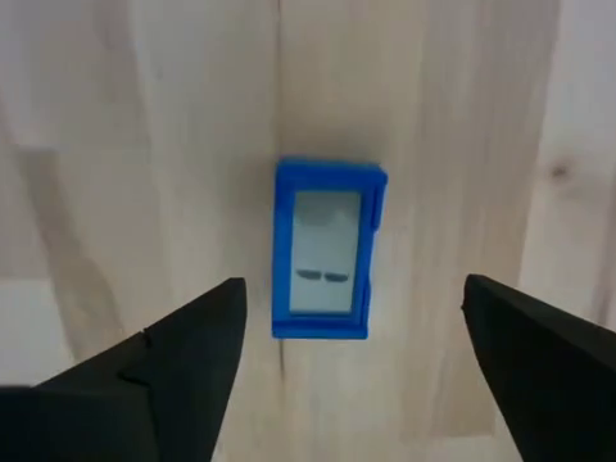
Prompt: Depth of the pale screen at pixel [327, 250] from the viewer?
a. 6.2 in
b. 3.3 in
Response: a. 6.2 in

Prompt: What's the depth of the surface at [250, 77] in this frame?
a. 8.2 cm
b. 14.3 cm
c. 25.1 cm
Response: b. 14.3 cm

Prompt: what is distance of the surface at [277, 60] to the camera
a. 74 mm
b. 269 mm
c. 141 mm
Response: c. 141 mm

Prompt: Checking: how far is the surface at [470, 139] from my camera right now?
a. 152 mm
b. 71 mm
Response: a. 152 mm

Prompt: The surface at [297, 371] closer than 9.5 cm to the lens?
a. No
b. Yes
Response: a. No

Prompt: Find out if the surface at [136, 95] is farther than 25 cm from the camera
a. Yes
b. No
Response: b. No

